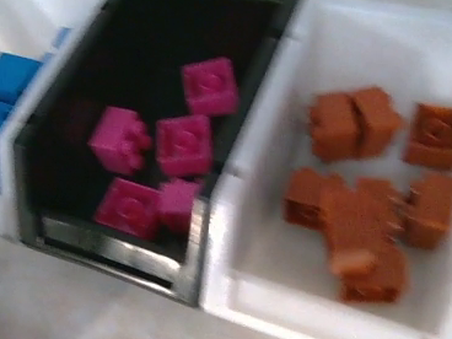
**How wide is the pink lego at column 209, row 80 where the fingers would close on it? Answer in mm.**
35

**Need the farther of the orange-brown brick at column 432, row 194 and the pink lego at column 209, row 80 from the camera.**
pink lego

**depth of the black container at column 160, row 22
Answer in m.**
0.322

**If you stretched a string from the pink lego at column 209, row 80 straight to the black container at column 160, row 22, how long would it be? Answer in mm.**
50

